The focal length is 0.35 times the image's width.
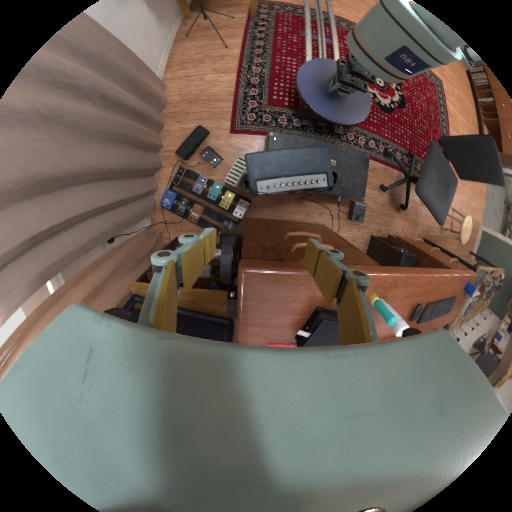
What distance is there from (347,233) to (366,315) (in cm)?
138.8

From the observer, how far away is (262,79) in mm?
806

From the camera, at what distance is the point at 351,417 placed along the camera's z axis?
1.6 cm

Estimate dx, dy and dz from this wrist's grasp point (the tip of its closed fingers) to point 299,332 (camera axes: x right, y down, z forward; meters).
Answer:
(0.130, 0.244, 0.318)

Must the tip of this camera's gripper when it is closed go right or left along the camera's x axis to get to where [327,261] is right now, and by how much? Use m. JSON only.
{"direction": "right", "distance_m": 0.057}

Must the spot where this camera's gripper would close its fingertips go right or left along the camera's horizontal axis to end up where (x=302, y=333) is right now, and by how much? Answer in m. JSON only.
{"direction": "right", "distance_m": 0.140}

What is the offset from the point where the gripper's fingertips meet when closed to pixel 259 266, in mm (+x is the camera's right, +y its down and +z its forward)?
(4, 34, 298)

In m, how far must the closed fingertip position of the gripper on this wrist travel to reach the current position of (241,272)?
0.300

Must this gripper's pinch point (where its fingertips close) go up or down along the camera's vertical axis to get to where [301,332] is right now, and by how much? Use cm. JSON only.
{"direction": "down", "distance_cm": 24.4}

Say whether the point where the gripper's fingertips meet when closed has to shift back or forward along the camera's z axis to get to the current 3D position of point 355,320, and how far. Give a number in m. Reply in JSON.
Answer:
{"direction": "back", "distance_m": 0.117}

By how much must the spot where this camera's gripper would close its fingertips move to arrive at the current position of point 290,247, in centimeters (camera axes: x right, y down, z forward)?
(12.4, -2.6, 46.9)

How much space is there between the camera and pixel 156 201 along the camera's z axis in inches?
44.13

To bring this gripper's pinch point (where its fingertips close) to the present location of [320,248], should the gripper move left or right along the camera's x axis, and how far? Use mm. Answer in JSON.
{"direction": "right", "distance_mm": 61}

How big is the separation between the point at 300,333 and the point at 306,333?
19mm

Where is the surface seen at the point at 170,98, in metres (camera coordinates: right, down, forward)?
(-0.602, -1.108, 0.825)

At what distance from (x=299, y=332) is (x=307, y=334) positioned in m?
0.028

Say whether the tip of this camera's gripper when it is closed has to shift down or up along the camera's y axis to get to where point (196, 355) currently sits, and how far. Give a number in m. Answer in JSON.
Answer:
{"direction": "down", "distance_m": 0.023}

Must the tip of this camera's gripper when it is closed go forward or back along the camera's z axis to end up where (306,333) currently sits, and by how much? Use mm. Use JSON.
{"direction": "forward", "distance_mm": 316}

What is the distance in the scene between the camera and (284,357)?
0.029 m

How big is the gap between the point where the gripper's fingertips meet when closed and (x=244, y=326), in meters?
0.444
